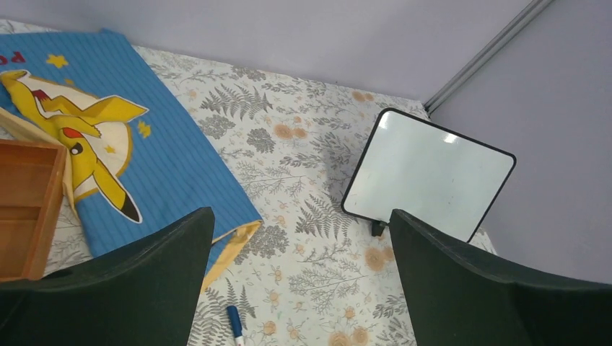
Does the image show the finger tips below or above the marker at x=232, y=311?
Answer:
above
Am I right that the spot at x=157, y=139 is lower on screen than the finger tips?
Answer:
no
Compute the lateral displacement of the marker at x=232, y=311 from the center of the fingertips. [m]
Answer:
left 0.101 meters
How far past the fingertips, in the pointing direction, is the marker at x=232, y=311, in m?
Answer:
around 0.049 meters
